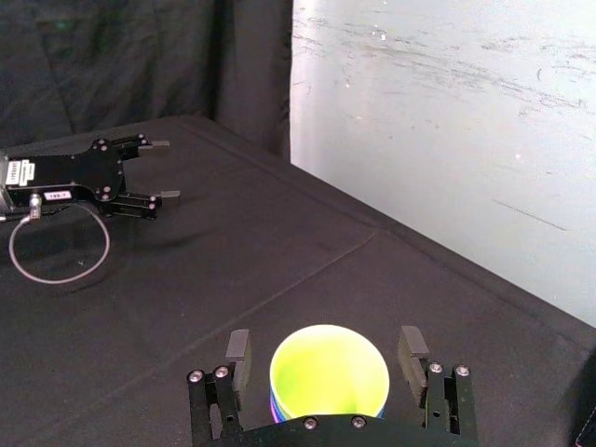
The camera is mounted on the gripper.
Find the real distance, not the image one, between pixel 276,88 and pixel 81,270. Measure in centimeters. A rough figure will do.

Around 61 centimeters.

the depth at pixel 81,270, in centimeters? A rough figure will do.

I'd say 40 centimeters.

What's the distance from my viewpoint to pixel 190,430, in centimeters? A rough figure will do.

It's roughly 27 centimeters from the lens.

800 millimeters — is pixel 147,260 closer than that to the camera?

yes

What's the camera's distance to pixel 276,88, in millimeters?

Estimated at 846 millimeters.

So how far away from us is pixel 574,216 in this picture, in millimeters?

Roughly 563 millimeters from the viewpoint.

